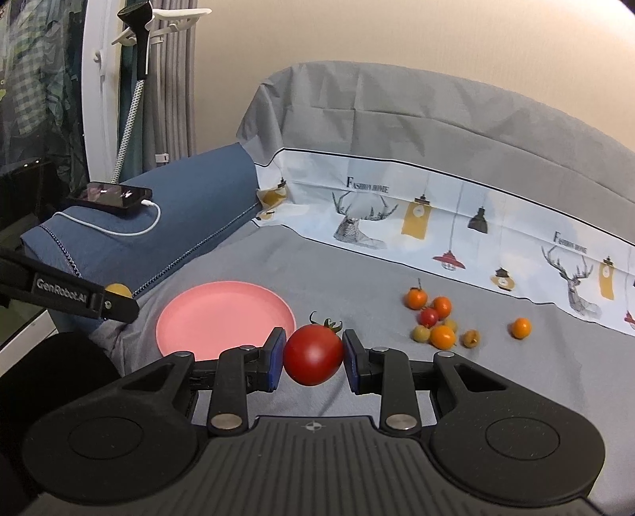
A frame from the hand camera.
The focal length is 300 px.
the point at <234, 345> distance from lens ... 391 millimeters.
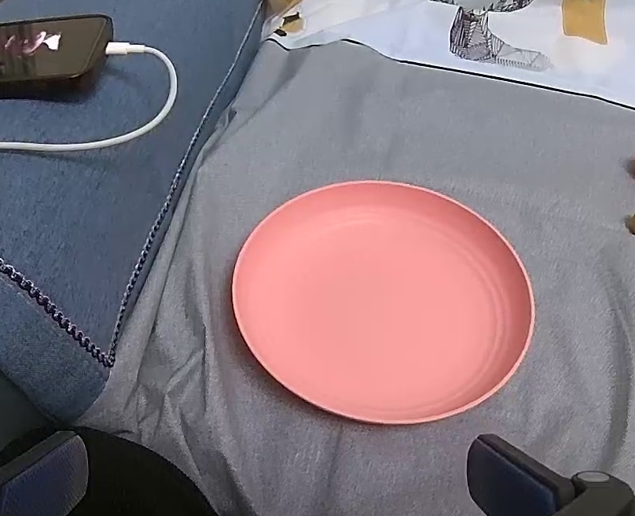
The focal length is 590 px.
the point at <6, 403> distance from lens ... 272 millimeters.
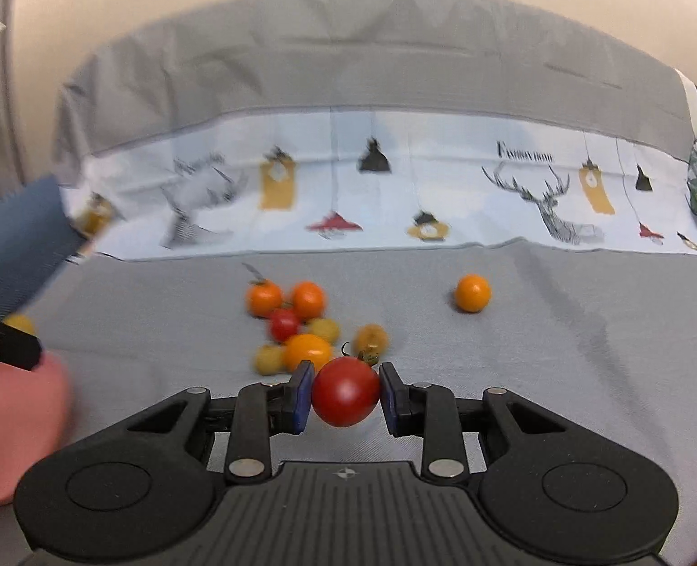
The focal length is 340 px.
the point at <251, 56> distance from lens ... 478 millimeters.
